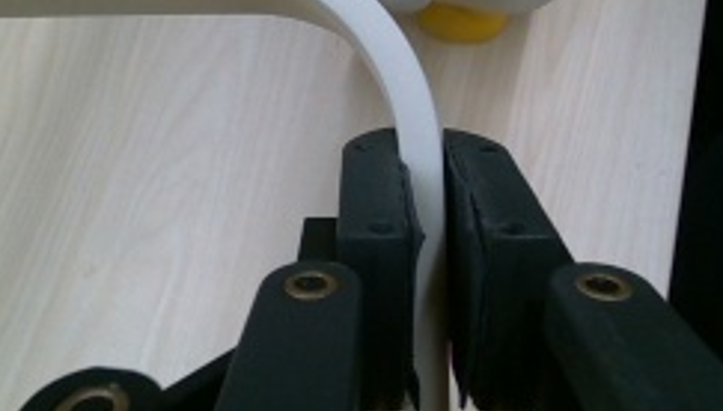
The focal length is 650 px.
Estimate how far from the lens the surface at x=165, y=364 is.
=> 0.319 metres
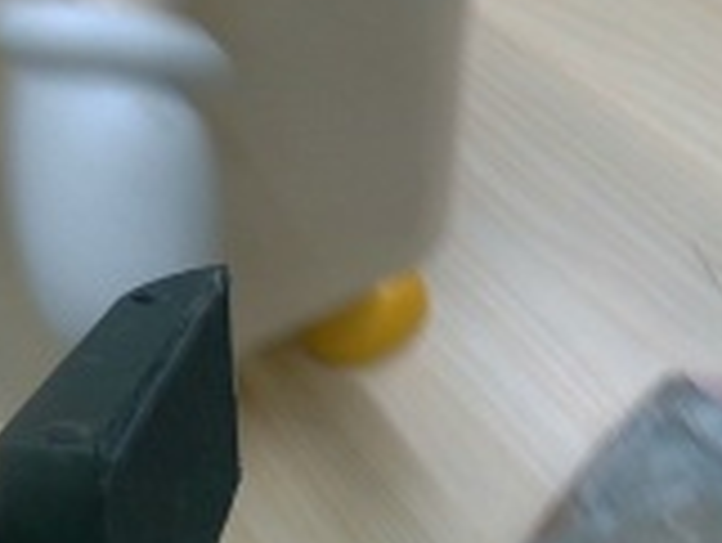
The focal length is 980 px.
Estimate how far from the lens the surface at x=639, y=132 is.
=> 0.397 metres
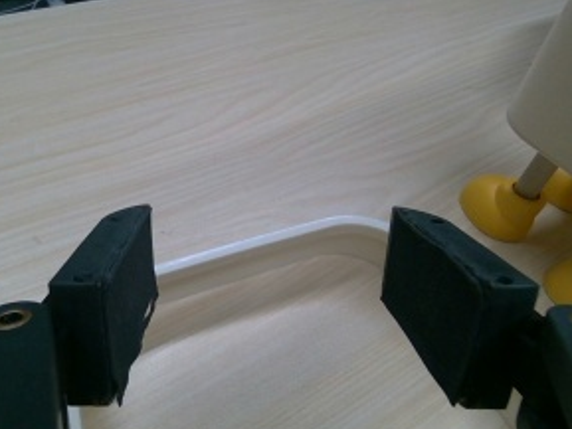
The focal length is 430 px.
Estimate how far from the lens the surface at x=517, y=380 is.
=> 0.076 metres
